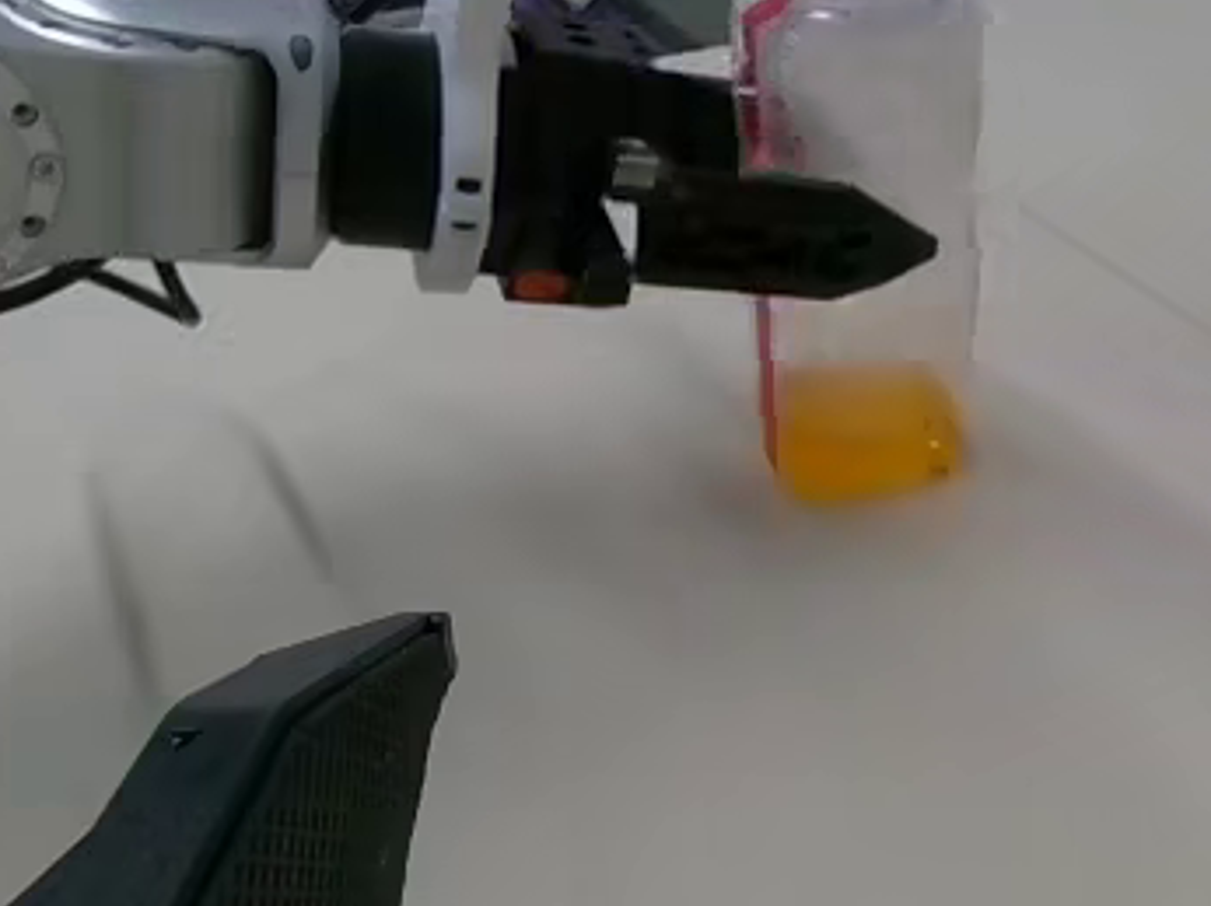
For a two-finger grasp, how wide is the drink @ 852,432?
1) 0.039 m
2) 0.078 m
1) 0.039 m

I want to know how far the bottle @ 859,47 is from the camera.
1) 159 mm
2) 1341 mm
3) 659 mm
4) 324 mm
4) 324 mm

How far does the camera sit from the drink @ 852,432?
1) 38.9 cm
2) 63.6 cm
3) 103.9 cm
1) 38.9 cm

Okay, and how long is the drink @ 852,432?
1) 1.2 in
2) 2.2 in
2) 2.2 in

